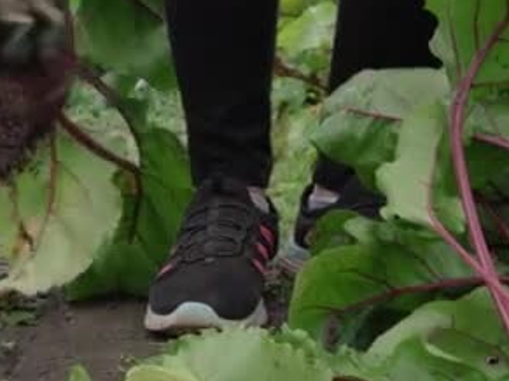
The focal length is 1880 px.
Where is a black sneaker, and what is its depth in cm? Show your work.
Location: (216, 261)
Edges: (177, 332), (252, 189)
Span in pixels = √((252 − 177)² + (332 − 189)²) = 161 px
Actual span ≈ 14.0 cm
Distance from the camera = focal length × actual span ÷ span in pixels = 1880 × 14.0 ÷ 161 = 163.5 cm
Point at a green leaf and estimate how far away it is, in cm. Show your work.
Location: (371, 282)
Edges: (291, 317), (450, 249)
Span in pixels = √((450 − 291)² + (317 − 249)²) = 173 px
Actual span ≈ 12.9 cm
Distance from the camera = focal length × actual span ÷ span in pixels = 1880 × 12.9 ÷ 173 = 140.2 cm
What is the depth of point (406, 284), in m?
1.391
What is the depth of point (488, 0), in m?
1.364
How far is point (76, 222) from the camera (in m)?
1.616
